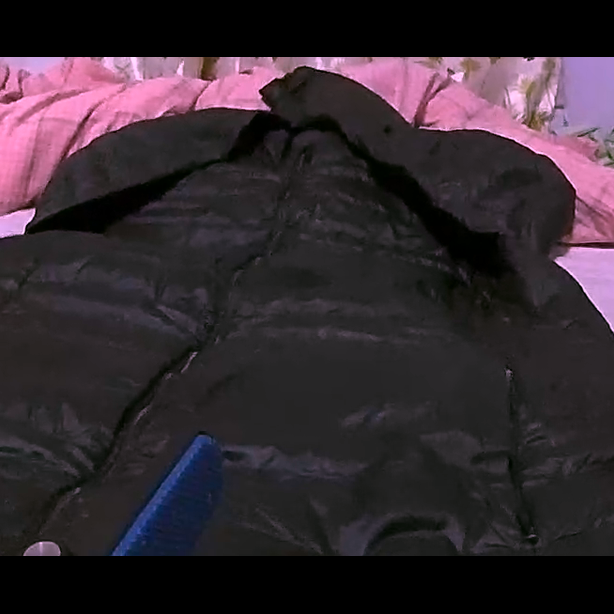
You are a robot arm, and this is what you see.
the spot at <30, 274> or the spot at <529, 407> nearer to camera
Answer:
The spot at <529, 407>
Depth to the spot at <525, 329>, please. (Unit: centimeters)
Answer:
About 37.6cm
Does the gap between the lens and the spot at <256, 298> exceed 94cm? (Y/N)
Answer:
N
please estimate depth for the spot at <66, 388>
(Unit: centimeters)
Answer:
About 28.9cm
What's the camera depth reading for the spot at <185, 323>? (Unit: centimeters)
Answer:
About 37.4cm
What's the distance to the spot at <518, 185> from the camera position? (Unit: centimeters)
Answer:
About 56.9cm
